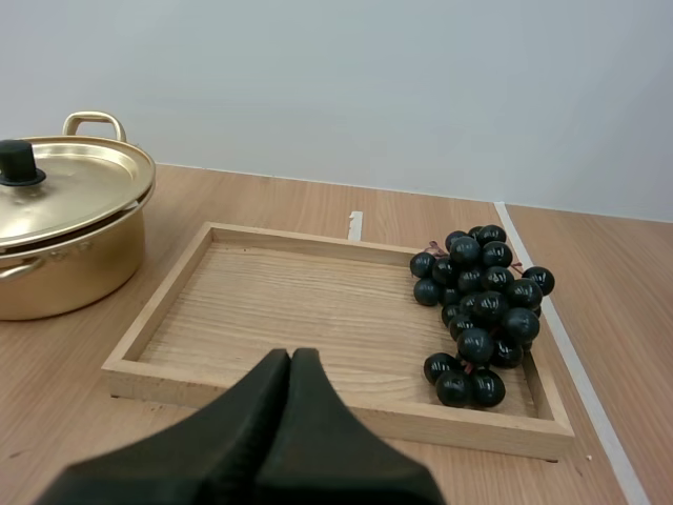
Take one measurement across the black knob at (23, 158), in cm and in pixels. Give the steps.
Physical size ≈ 3.0 cm
Edges: (23, 141), (23, 185)
Apparent size = 185 - 141 = 44 px
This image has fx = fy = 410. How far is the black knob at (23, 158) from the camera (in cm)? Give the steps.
Depth = focal length · physical size / apparent size = 410 · 3.0 / 44 = 28.0 cm
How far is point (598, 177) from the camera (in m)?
0.45
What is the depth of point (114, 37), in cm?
41.1
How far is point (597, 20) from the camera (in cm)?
36.1
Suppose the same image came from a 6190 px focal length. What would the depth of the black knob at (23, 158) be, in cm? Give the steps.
Depth = focal length · physical size / apparent size = 6190 · 3.0 / 44 = 422.0 cm
